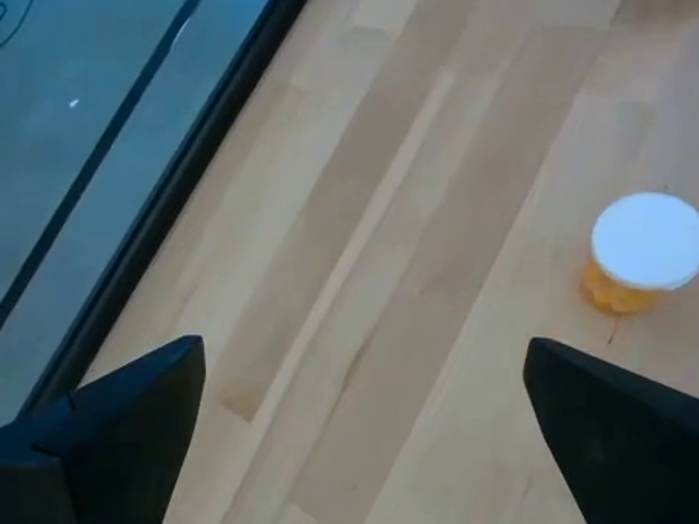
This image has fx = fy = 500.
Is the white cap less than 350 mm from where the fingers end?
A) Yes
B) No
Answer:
A) Yes
